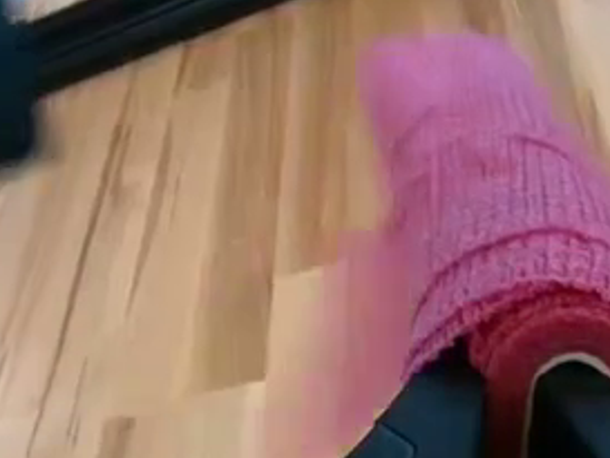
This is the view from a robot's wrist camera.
Depth of the spot at column 300, row 18 from the viewer, in centimeters? Leave out the unit. 47.7
Distance, the bandage at column 521, row 220 to the spot at column 374, row 434, in centimeters? Leave out the unit. 4.2
What's the camera's distance to the spot at column 284, row 427, in centimeters? Leave out the unit. 30.5
